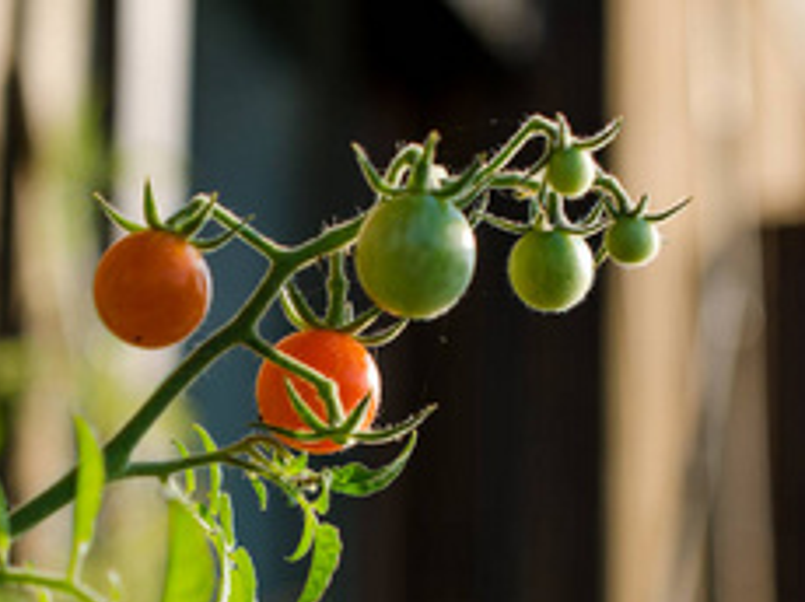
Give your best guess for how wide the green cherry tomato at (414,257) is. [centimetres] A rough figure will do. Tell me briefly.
I'd put it at 2 centimetres.

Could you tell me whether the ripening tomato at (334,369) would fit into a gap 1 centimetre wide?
No

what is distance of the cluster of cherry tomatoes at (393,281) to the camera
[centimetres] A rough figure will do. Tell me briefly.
The camera is 55 centimetres from the cluster of cherry tomatoes at (393,281).

